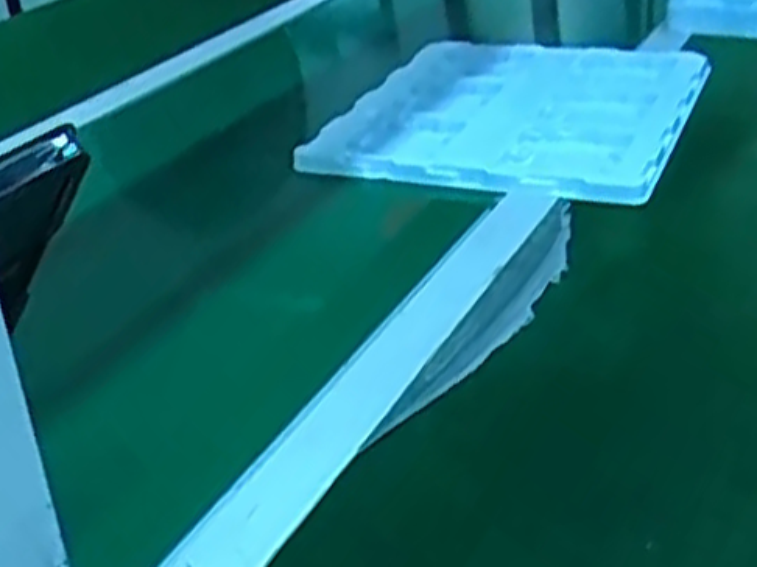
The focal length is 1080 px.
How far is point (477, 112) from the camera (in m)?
0.883
